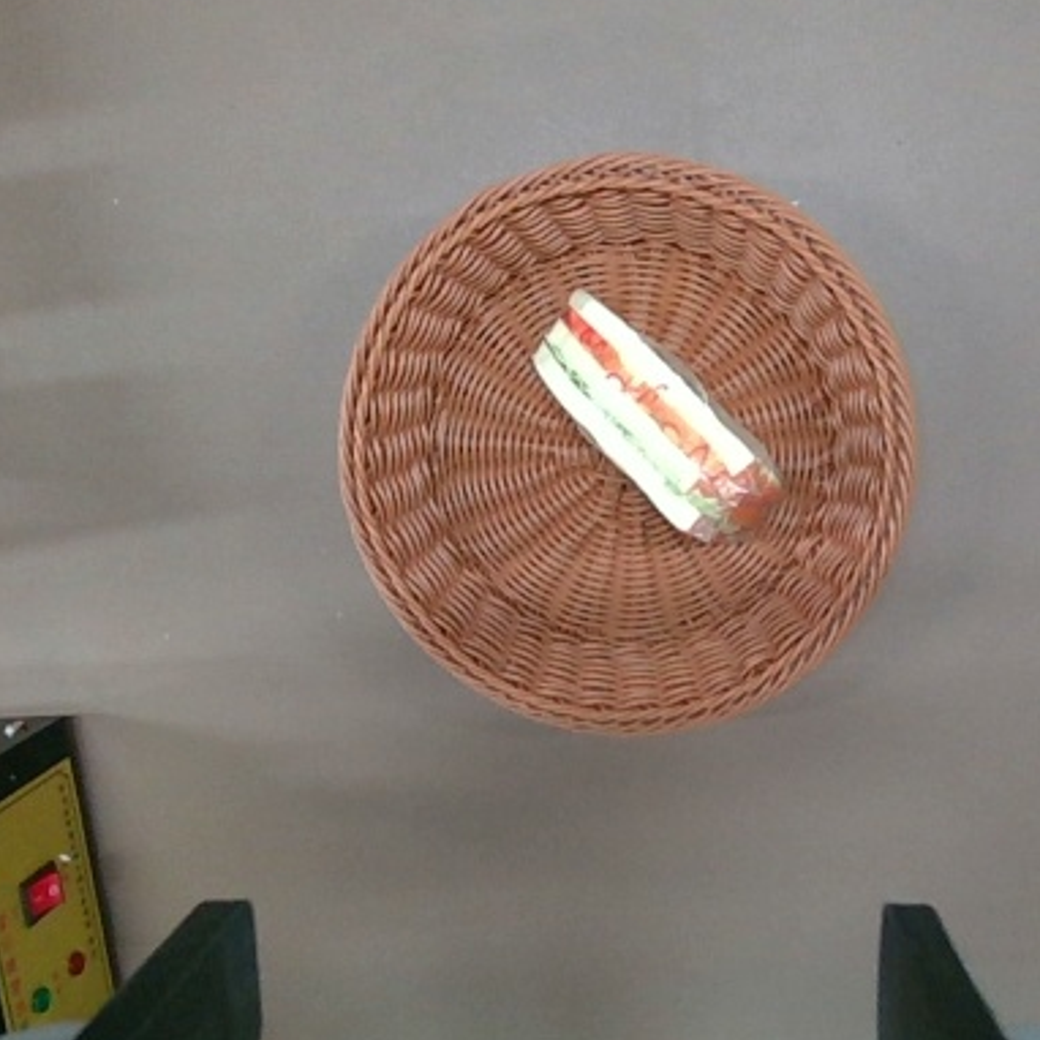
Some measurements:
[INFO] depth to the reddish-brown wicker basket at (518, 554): 0.591 metres.
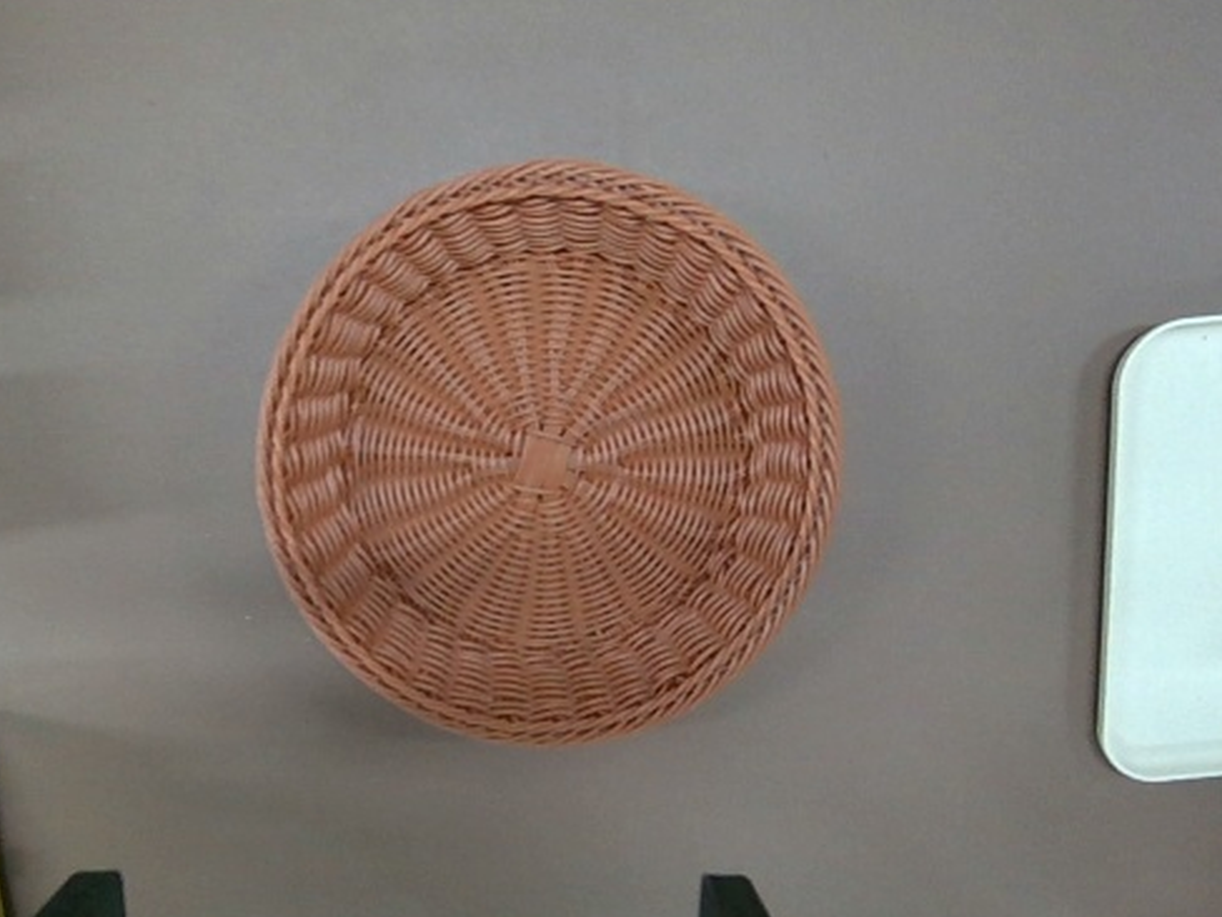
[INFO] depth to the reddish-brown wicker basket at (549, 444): 0.524 metres.
